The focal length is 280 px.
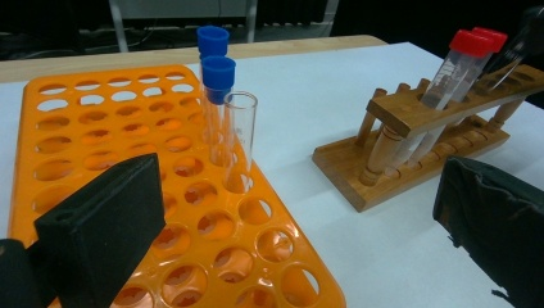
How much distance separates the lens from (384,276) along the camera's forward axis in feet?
0.609

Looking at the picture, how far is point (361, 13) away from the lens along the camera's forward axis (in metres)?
1.345

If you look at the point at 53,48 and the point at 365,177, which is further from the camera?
the point at 53,48

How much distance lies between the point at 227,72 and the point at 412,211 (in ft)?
0.636

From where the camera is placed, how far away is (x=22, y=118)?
17.8 centimetres

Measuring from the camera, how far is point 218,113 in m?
0.145

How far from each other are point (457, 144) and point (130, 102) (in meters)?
0.313

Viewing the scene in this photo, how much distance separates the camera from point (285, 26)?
94.34 inches

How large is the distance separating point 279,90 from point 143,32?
1.884 m

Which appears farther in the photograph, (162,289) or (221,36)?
(221,36)

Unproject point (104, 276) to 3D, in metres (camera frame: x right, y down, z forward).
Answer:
(-0.037, 0.027, 0.061)

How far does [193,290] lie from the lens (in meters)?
0.118

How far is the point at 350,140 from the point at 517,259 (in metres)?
0.210

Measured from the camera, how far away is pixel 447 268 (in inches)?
7.74

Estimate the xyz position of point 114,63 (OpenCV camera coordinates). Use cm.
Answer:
(-21.3, -12.3, 37.6)

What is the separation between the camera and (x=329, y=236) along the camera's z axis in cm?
20.2

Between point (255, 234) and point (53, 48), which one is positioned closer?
point (255, 234)

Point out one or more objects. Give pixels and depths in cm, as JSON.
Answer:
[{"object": "wooden rack", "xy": [411, 148], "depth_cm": 21.6}, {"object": "orange rack", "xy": [96, 159], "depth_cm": 16.4}]
